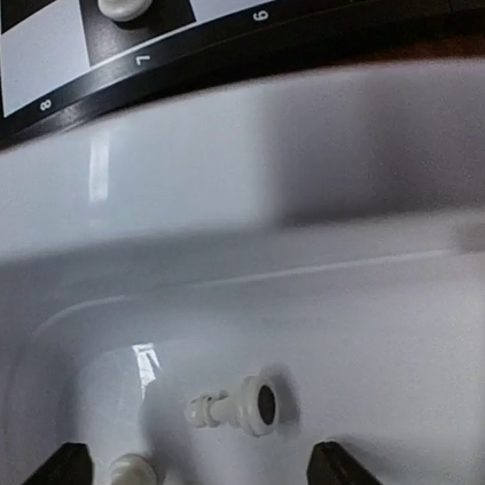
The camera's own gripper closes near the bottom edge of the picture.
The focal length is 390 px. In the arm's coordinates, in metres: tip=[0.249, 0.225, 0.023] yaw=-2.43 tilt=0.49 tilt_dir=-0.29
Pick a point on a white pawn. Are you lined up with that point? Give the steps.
White pawn: pixel (250, 408)
Going straight down, the gripper lands at: (211, 449)
Offset right in the picture ≈ 0.013 m
Offset up in the picture ≈ 0.018 m
Picture right, in the arm's axes = (cos(yaw), sin(yaw)) = (cos(-2.43), sin(-2.43)) = (-0.757, -0.653)
Picture up, in the arm's axes = (-sin(yaw), cos(yaw)) = (0.653, -0.757)
Move = offset right * picture right + offset up * picture up = 0.013 * (-0.757, -0.653) + 0.018 * (0.653, -0.757) = (0.002, -0.022) m
New position = tip + move = (0.249, 0.225) + (0.002, -0.022) = (0.251, 0.203) m
Distance to move = sqrt(0.002^2 + (-0.022)^2) = 0.022 m
Lined up (within 0.02 m)? 0.022 >= 0.02, so no
